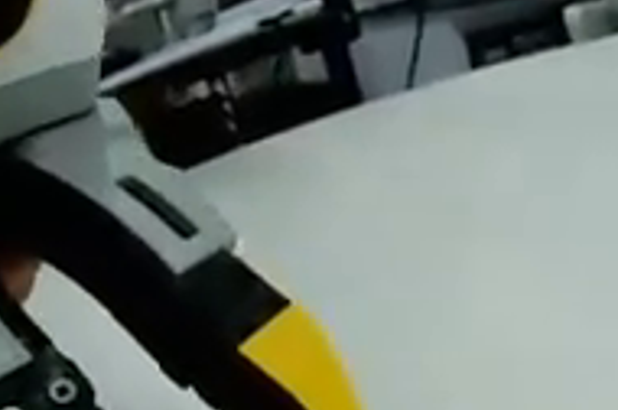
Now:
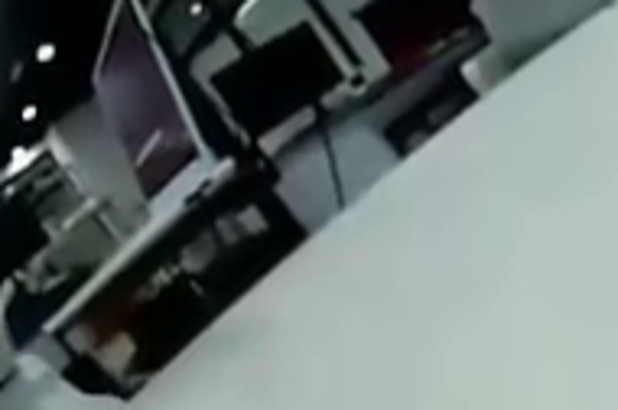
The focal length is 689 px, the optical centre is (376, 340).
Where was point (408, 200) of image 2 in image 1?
[488, 101]
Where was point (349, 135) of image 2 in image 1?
[435, 25]
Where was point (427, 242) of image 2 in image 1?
[489, 150]
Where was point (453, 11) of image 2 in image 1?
out of view
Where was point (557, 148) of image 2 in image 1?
out of view
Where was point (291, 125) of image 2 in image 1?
out of view
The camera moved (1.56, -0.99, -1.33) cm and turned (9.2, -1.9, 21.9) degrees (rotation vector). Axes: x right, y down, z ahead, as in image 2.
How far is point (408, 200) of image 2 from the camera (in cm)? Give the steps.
Match in image 1: (488, 101)
Lens distortion: too large to triangulate
Depth ≈ 60.9 cm
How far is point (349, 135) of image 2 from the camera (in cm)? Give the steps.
Match in image 1: (435, 25)
Lens distortion: too large to triangulate
Depth ≈ 208.5 cm
